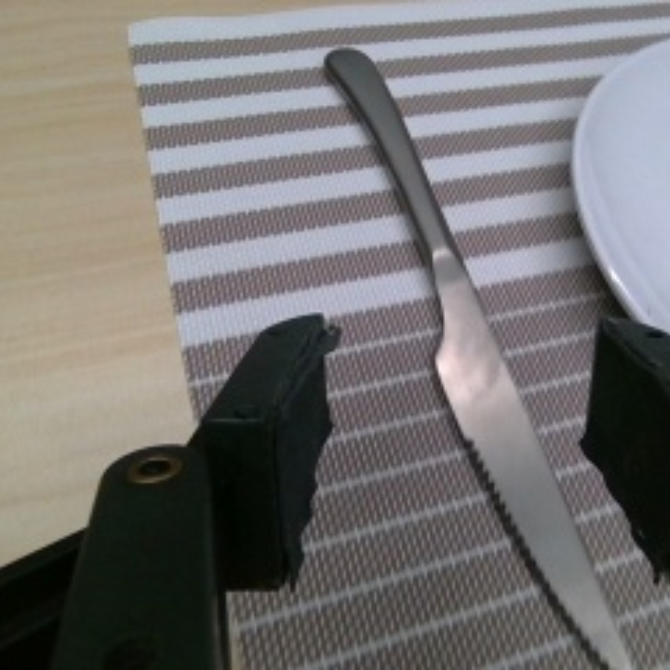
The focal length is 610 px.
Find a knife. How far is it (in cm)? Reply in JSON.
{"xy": [475, 369], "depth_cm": 17.6}
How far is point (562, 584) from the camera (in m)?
0.150
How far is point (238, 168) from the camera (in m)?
0.206
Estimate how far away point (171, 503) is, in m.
0.064
